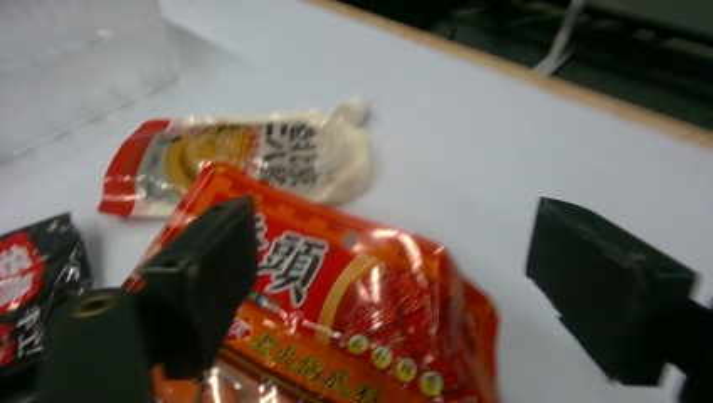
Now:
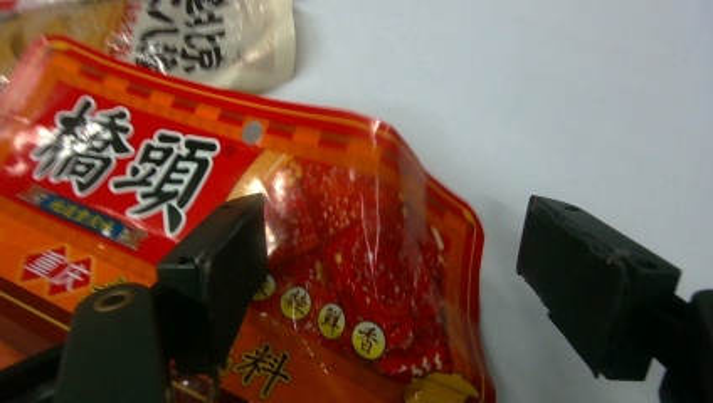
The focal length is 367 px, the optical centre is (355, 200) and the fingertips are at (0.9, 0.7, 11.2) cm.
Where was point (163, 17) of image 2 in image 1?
[275, 144]
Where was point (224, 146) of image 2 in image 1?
[331, 247]
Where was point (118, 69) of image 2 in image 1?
[256, 188]
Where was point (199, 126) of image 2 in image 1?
[313, 231]
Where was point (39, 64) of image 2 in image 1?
[207, 181]
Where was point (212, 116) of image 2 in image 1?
[322, 225]
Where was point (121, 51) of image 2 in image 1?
[250, 169]
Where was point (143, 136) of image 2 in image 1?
[275, 235]
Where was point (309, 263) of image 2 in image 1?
[391, 331]
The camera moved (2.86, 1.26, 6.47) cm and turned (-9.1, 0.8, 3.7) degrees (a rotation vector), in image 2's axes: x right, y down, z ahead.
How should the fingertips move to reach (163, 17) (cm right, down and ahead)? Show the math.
Match in image 1: (275, 144)
Lens distortion: small
With the camera's turn undone = (275, 144) rotated by (9.1, -0.8, -3.7) degrees = (261, 88)
Parallax in x = 261 − 163 = 98 px
Pixels from centre = 261 − 355 = -94 px
Depth = (focal length × move right − pixels from centre × move ahead) ÷ parallax = (367 × 2.86 − (-94) × 6.47) ÷ 98 = (1049.62 − (-608.18)) ÷ 98 = 1657.8 ÷ 98 = 16.9 cm
Right of the camera ≈ -8.9 cm
Down from the camera ≈ -8.6 cm
From the fingertips = (right, down, depth) − fingertips = (-8.9, -8.6, 16.9) − (0.9, 0.7, 11.2) = (-9.8, -9.3, 5.7) cm
Is that point where the fingertips would close? no
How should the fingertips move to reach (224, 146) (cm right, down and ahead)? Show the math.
Match in image 1: (331, 247)
Lens distortion: small
With the camera's turn undone = (331, 247) rotated by (9.1, -0.8, -3.7) degrees = (327, 190)
Parallax in x = 327 − 224 = 103 px
Pixels from centre = 327 − 355 = -28 px
Depth = (focal length × move right − pixels from centre × move ahead) ÷ parallax = (367 × 2.86 − (-28) × 6.47) ÷ 103 = (1049.62 − (-181.16)) ÷ 103 = 1230.78 ÷ 103 = 11.9 cm
Right of the camera = (x − centre x) × depth ÷ focal length = (224 − 355) × 11.9 ÷ 367 = -4.2 cm
Down from the camera = (y − centre y) × depth ÷ focal length = (146 − 200) × 11.9 ÷ 367 = -1.8 cm
From the fingertips = (right, down, depth) − fingertips = (-4.2, -1.8, 11.9) − (0.9, 0.7, 11.2) = (-5.1, -2.5, 0.7) cm
Is that point where the fingertips would close? no
